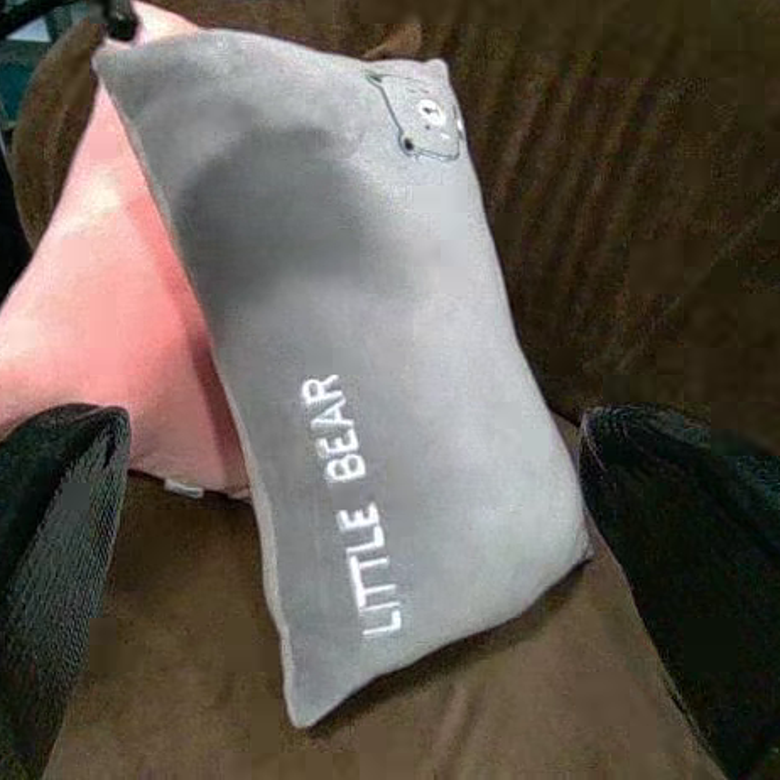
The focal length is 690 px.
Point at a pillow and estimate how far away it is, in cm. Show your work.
Pixel: (412, 480)
Edges: (266, 39), (446, 643)
Apparent span = sqrt((446 - 266)^2 + (643 - 39)^2) = 630 px
Real span: about 31.6 cm
Depth = focal length * real span / apparent span = 690 * 31.6 / 630 = 34.6 cm
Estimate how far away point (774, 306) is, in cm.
42.3
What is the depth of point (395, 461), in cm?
33.1
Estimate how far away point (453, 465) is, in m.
0.335
